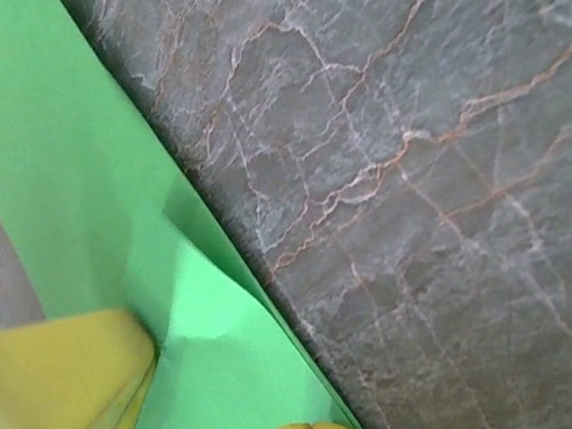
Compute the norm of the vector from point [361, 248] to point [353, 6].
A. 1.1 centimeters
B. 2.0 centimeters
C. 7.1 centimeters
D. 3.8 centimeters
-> D
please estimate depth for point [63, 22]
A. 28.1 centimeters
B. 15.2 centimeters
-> B
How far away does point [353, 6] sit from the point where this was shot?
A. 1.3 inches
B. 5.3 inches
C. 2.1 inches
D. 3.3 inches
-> D
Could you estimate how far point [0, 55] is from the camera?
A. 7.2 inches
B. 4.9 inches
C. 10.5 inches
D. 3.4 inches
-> A
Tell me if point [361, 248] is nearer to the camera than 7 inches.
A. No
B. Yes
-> B
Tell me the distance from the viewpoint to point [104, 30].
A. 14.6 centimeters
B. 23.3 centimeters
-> A
